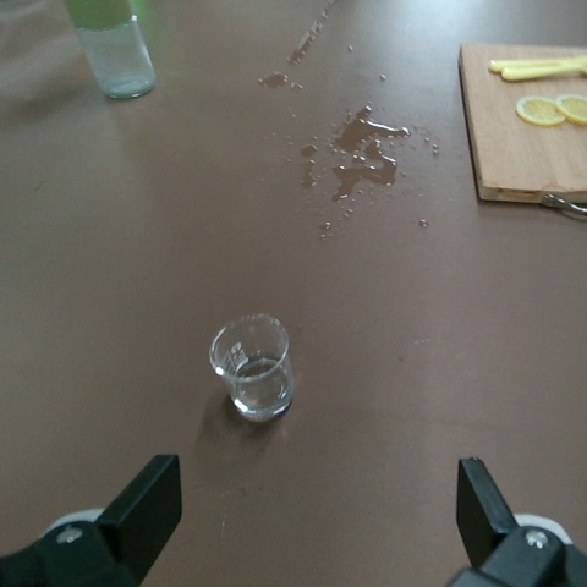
**Question:** Forward gap along the tool axis between gripper tips and the cup located at <248, 349>?
**Answer:** about 19.4 cm

**Question:** Find the left/right offset of the cup located at <248, 349> relative to the tips of the gripper.
**Answer:** left by 6.7 cm

